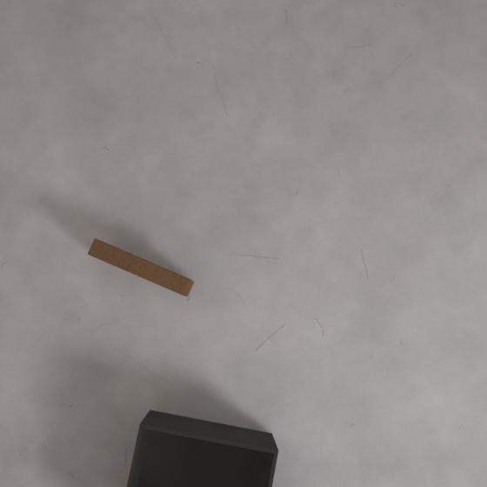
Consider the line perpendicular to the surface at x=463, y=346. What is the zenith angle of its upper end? 0°
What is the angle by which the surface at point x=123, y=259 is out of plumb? 90°
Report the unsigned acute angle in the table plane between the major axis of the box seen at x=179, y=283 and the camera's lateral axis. 23°
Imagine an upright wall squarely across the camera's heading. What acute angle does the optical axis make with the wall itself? 7°
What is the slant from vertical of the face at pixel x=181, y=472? 90°
